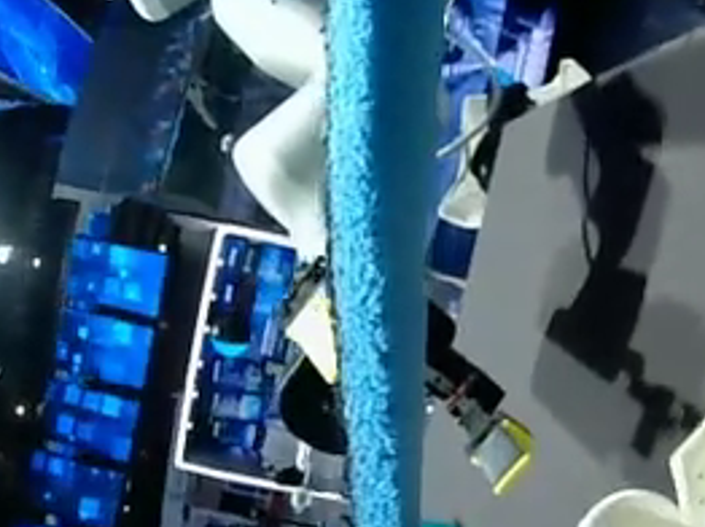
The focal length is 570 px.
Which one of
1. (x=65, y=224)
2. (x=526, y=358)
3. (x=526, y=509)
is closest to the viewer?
(x=526, y=509)

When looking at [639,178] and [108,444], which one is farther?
[108,444]

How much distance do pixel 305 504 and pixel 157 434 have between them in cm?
177.6

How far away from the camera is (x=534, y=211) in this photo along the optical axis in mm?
736

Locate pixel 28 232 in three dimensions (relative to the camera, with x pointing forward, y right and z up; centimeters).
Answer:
(524.8, -337.7, 42.0)

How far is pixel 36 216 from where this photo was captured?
207.25 inches

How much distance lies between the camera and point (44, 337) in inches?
210.25

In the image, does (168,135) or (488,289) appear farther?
(168,135)

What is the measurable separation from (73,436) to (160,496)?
3.751ft

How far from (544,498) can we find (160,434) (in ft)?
18.97

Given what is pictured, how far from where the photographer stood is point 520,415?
618mm

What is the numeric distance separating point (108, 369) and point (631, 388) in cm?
590.6

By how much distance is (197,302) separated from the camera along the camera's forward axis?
572.1 centimetres

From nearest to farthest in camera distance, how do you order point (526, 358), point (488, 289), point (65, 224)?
1. point (526, 358)
2. point (488, 289)
3. point (65, 224)

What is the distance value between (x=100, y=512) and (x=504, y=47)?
19.340 ft

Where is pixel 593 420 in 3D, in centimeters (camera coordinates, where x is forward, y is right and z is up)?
(46.5, 21.5, -13.9)

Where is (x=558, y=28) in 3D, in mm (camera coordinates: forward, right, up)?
(2355, 904, 1116)

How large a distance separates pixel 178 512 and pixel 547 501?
6030mm

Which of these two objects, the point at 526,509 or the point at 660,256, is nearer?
the point at 660,256

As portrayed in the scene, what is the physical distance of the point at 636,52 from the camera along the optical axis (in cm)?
193.9

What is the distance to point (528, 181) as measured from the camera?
0.78 m

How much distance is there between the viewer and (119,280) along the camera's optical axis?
5.57 metres

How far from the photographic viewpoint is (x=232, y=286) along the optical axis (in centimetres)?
579.4
